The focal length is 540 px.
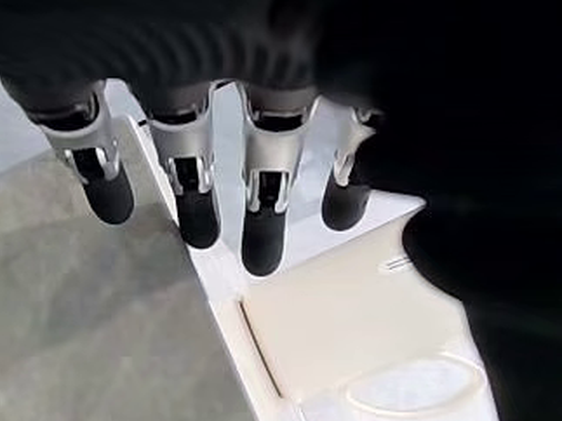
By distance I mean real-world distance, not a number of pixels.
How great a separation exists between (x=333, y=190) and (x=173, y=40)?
0.107 meters

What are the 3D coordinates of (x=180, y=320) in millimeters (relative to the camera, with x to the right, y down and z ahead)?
(-32, 35, 165)

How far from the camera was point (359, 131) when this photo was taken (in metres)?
0.110

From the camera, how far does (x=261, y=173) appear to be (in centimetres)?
15.4

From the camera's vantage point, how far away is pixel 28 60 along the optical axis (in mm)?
79

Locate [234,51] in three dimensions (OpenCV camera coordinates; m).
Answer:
(-0.006, -0.020, 0.074)

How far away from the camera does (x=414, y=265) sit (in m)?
0.078

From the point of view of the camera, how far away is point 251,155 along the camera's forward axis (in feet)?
0.501

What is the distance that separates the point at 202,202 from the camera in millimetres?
162

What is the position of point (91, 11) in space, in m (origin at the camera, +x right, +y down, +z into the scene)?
(-0.023, -0.024, 0.070)

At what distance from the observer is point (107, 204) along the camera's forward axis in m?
0.152

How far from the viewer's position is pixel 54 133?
122 millimetres

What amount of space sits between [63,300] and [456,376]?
0.592 meters

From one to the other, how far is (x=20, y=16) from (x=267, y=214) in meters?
0.103

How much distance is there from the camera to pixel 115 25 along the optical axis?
0.234ft

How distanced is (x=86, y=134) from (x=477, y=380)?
644mm
